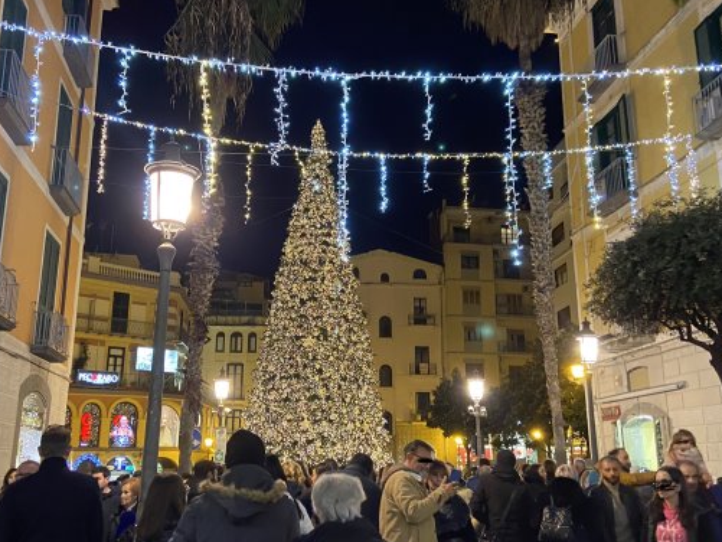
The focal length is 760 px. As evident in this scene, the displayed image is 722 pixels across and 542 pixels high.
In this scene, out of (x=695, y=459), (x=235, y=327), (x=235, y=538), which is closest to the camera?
(x=235, y=538)

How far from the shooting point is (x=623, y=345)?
18375mm

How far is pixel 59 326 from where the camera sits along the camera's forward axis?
16286 millimetres

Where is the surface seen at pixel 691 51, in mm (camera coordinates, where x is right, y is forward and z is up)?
(7022, 16348, 4681)

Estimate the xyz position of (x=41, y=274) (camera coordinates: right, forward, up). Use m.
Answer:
(-6.83, 15.90, -0.08)

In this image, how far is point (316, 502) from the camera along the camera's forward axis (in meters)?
3.65

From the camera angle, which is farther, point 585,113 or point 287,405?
point 287,405

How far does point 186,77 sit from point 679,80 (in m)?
10.8

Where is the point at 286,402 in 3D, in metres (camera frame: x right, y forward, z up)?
(-2.58, 25.86, -4.53)

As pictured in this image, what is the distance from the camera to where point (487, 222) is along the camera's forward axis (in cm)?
5368

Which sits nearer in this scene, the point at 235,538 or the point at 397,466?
the point at 235,538

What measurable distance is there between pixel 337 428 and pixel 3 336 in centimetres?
1406

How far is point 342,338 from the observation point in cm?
2697

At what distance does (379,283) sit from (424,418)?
10.4 meters

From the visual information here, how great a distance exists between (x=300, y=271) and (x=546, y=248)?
12.6 metres

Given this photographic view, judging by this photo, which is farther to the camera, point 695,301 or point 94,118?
point 94,118

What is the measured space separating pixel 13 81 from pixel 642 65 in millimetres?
13972

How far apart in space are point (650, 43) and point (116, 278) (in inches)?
1230

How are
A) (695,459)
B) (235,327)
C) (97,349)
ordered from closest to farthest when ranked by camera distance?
(695,459)
(97,349)
(235,327)

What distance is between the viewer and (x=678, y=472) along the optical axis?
20.6ft

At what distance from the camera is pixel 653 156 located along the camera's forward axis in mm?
17822

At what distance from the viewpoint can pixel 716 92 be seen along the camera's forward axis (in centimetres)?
1501

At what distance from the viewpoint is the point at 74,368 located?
38452 millimetres
